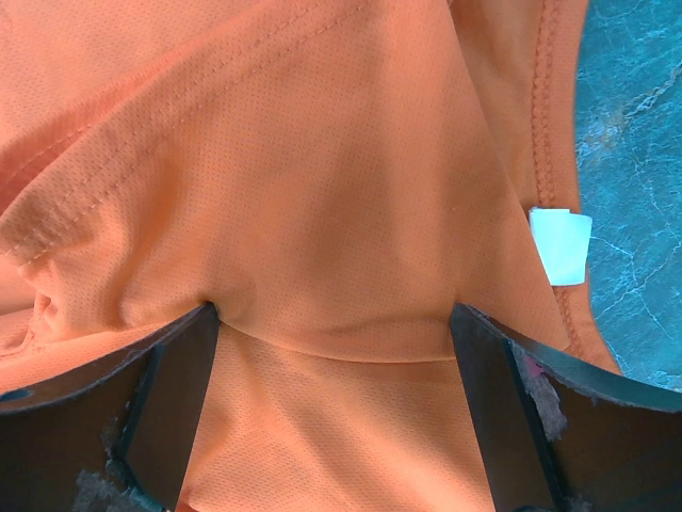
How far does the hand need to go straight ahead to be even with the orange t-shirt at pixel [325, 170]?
About 2.6 cm.
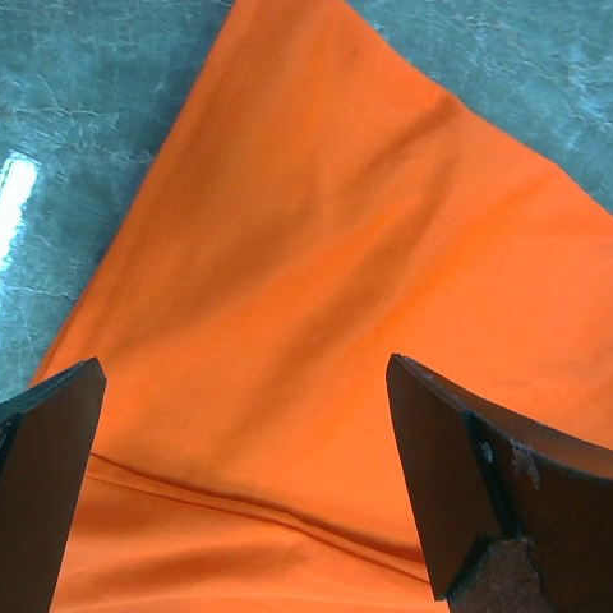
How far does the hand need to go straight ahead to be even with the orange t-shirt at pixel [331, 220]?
About 9.1 cm.
